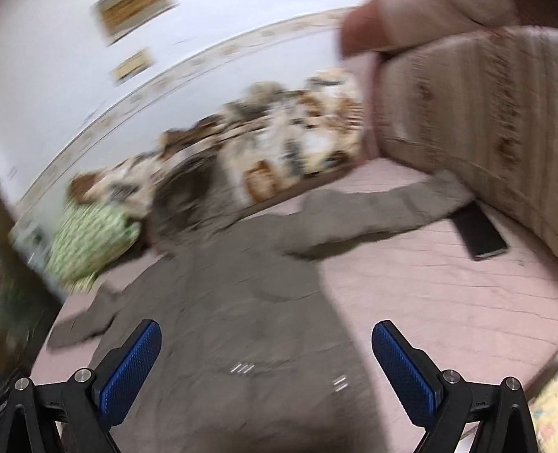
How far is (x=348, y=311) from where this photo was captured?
0.34 metres

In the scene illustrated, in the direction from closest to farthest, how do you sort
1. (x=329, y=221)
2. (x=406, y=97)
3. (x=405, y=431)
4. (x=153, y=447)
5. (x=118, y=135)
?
(x=405, y=431)
(x=153, y=447)
(x=329, y=221)
(x=406, y=97)
(x=118, y=135)

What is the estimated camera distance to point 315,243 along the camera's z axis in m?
0.43

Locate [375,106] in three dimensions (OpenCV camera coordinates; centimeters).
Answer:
(30.8, -38.6, 70.1)

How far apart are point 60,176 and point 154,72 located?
27.75 inches

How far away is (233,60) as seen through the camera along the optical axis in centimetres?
84.5

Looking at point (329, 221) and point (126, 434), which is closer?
point (126, 434)

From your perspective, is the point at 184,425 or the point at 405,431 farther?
the point at 184,425

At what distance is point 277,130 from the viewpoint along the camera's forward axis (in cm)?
72.9

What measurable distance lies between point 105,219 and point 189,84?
2.007ft

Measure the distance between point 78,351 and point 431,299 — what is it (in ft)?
2.65

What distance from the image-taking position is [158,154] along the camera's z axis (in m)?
0.83

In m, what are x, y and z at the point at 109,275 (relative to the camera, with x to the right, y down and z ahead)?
(-0.620, 0.170, 0.767)

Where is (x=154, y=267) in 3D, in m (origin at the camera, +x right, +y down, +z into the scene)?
(-0.346, 0.109, 0.639)

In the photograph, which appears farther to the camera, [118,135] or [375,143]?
[118,135]

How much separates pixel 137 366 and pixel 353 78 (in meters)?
0.88

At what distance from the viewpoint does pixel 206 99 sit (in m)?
0.90

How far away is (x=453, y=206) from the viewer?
0.41 meters

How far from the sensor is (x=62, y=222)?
787mm

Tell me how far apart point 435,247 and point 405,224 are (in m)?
0.07

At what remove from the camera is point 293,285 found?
15.16 inches

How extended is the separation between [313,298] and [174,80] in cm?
98.0

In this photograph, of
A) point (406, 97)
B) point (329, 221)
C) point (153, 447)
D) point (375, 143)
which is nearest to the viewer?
point (153, 447)
